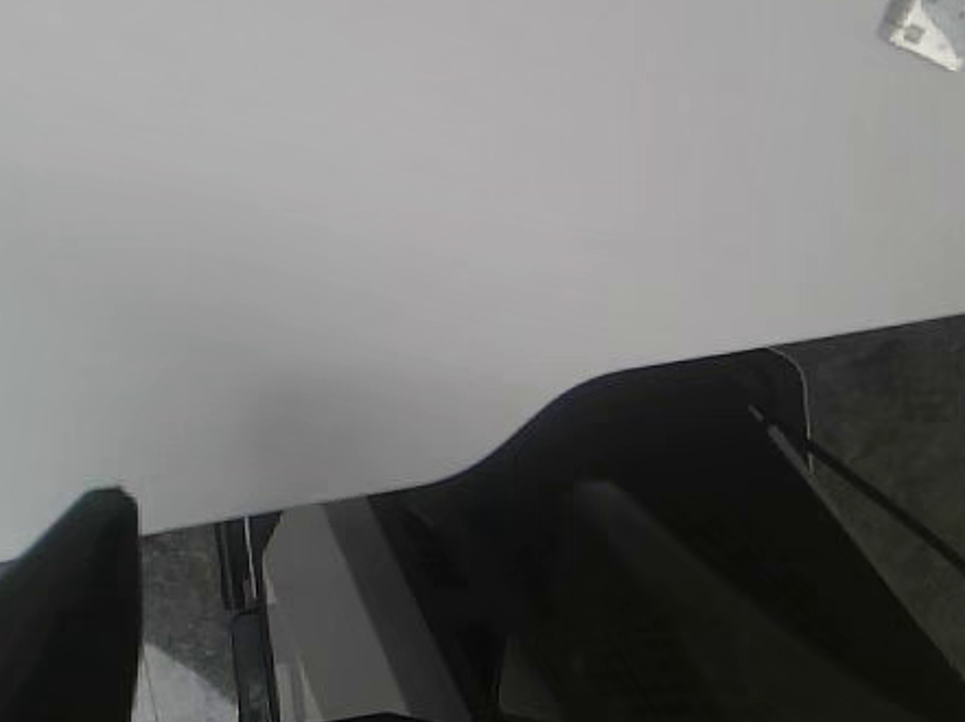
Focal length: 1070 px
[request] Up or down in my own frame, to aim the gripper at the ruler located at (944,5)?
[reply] Go up.
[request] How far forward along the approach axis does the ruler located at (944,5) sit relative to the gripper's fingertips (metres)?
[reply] About 0.24 metres, forward only.
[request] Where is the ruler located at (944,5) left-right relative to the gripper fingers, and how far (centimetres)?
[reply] Approximately 18 centimetres right.
